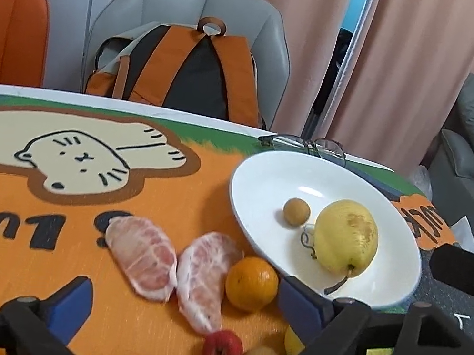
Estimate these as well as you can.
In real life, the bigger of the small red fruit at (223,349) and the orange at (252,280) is the orange.
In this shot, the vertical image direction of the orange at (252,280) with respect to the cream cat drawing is down.
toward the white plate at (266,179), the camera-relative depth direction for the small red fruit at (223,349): farther
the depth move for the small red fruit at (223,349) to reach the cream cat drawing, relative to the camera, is farther
